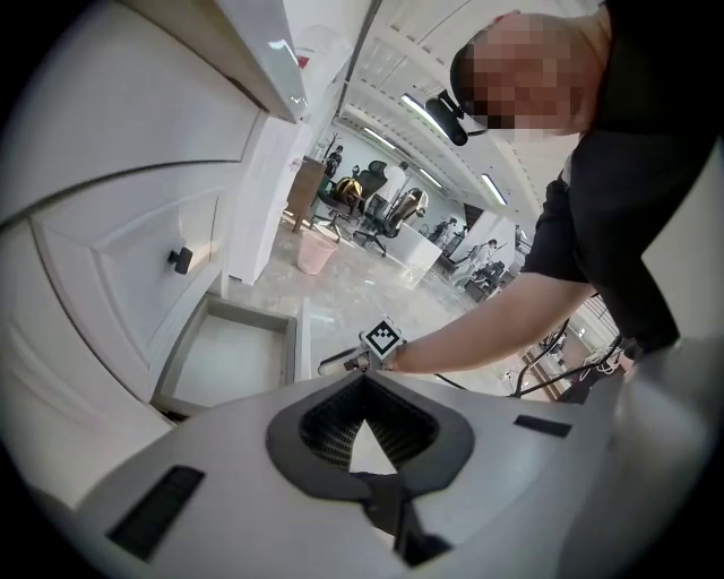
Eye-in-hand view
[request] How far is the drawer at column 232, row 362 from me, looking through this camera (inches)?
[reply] 12.0 in
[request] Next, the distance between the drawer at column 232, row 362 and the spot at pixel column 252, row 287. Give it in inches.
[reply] 27.6 in
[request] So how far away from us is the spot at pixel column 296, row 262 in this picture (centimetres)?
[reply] 132.2 cm
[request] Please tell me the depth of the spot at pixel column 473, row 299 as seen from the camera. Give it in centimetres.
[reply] 430.5 cm
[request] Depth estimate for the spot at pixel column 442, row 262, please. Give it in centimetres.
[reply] 564.6 cm
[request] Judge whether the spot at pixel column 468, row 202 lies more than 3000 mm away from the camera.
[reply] yes
